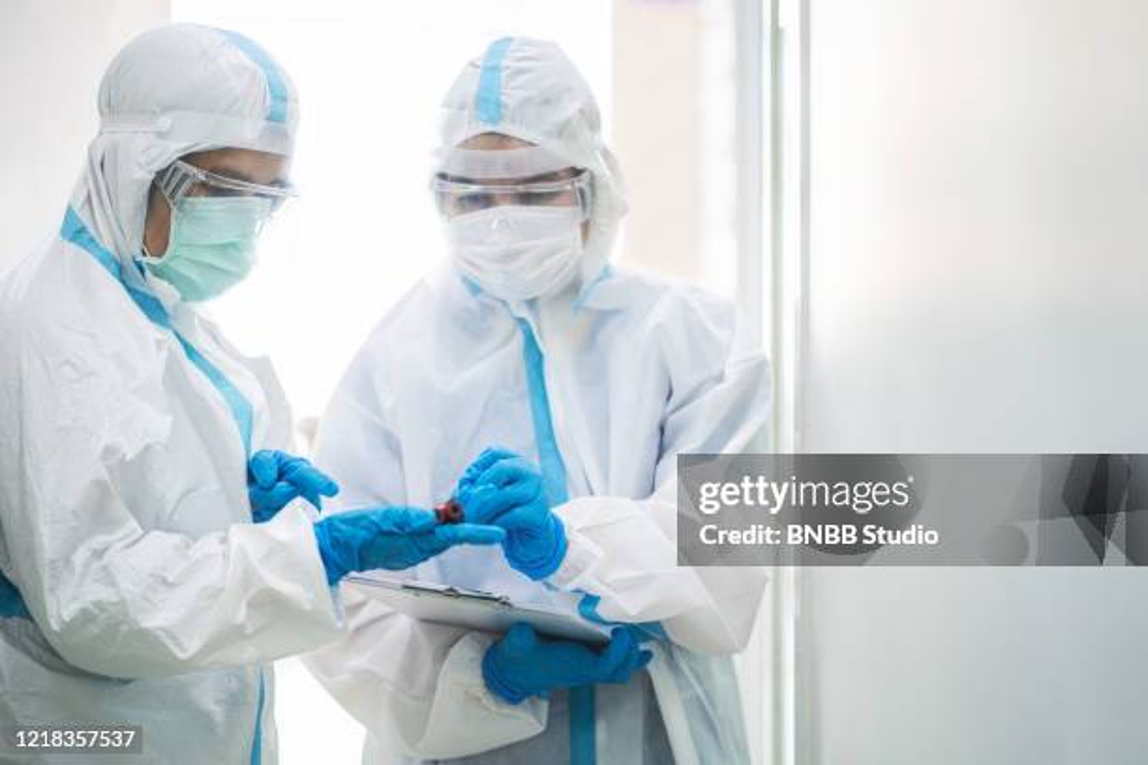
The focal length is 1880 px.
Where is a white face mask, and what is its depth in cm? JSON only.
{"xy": [518, 248], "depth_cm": 213.6}
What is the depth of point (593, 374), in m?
2.163
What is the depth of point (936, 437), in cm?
207.5
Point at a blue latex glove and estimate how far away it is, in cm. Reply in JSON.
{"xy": [391, 539], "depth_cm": 187.2}
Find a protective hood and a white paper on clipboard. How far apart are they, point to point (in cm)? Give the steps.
Protective hood: pixel (177, 120), depth ~ 192.5 cm
White paper on clipboard: pixel (477, 610), depth ~ 192.5 cm
Difference across the image ~ 58.8 cm
Depth difference = 192.5 - 192.5 = 0.0 cm
Distance = sqrt(difference across the image**2 + depth difference**2) = sqrt(58.8**2 + 0.0**2) = 58.8 cm
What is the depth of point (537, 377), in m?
2.142
